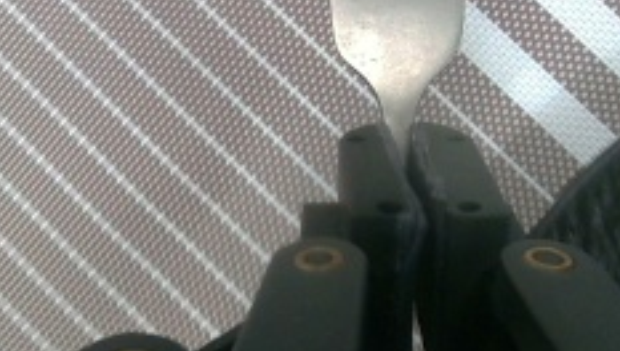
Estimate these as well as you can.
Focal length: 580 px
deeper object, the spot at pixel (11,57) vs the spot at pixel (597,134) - the spot at pixel (11,57)
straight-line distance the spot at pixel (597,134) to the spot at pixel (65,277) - 150 millimetres
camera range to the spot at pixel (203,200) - 162 millimetres
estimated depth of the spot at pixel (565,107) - 146 millimetres
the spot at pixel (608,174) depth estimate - 122 millimetres
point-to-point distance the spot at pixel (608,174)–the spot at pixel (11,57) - 161 millimetres
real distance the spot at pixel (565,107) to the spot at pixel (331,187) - 64 millimetres
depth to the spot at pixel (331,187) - 156 millimetres
